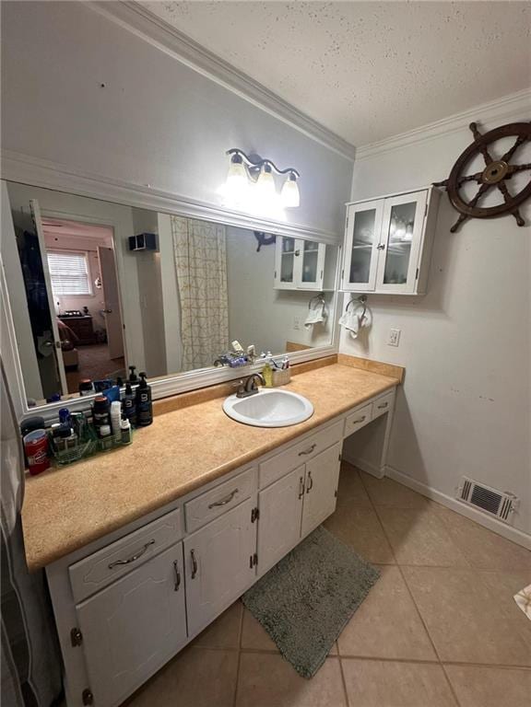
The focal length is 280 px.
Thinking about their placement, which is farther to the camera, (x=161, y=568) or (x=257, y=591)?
(x=257, y=591)

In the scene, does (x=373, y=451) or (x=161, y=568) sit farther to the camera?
(x=373, y=451)

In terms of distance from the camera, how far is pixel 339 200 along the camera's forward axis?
1.99 meters

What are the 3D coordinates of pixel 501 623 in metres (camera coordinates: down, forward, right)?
(1.19, 1.26, 1.04)

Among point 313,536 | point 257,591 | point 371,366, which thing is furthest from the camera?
point 371,366

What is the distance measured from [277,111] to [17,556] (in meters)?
2.03

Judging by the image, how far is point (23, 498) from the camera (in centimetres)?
73

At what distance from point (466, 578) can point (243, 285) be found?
1.95m

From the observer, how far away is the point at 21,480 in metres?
0.69

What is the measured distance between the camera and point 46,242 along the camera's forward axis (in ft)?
3.32

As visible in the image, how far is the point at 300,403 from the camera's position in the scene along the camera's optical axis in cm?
155

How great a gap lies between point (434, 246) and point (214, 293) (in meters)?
1.36

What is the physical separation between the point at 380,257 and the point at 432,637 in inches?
75.3

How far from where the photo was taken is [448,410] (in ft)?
5.95

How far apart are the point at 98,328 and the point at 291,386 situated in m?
1.09

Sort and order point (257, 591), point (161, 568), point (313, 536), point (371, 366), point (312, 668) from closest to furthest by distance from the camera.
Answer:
1. point (161, 568)
2. point (312, 668)
3. point (257, 591)
4. point (313, 536)
5. point (371, 366)

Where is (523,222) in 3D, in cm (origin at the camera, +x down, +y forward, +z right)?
(-65, 142, 128)

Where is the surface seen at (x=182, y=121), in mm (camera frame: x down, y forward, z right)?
(-981, 1205, -353)

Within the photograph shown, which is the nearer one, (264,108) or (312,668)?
(312,668)

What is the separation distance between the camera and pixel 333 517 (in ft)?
5.91

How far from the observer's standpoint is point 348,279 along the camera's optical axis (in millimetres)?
1996

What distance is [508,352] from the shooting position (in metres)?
1.55

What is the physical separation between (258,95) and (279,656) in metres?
2.48
